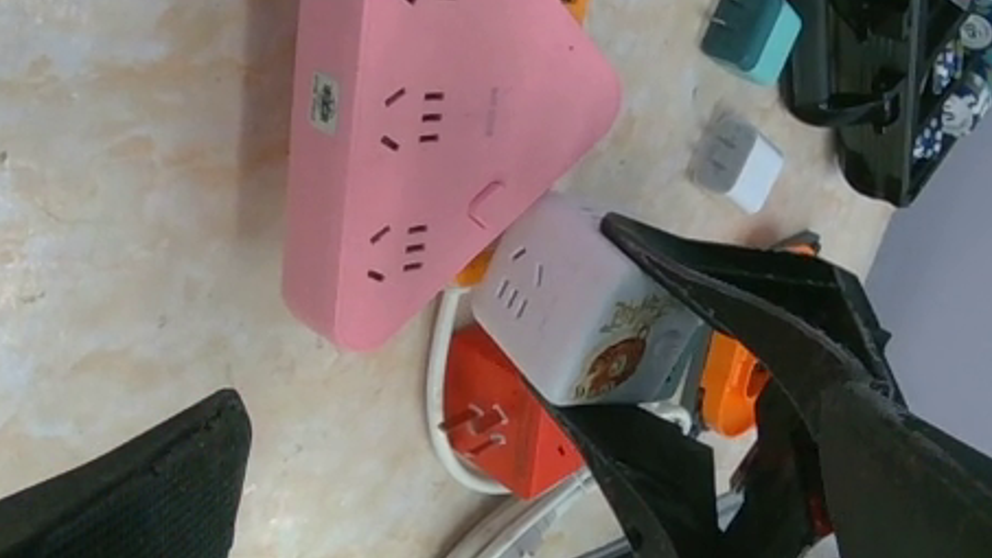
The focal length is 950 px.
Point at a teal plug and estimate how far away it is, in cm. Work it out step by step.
Pixel: (752, 31)
Edges: (714, 12), (791, 48)
Size in the image = √((791 - 714)² + (48 - 12)²) = 85 px
True size ≈ 4.5 cm
Depth = focal length × true size / size in the image = 950 × 4.5 / 85 = 50.3 cm
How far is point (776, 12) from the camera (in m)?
0.467
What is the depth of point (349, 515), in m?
0.422
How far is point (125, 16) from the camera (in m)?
0.261
